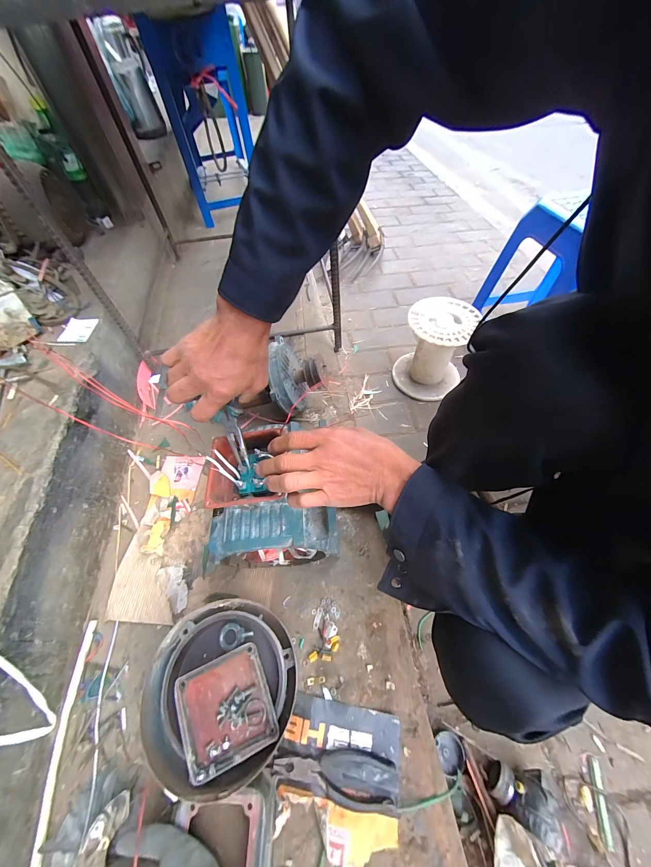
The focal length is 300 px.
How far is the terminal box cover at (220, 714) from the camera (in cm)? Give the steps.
Opposite edges: (208, 662), (238, 764)
True size ≈ 13.6 cm
Size in the image = sqrt((238 - 208)^2 + (764 - 662)^2) = 106 px
Distance from the camera = focal length * true size / size in the image = 300 * 13.6 / 106 = 38.5 cm
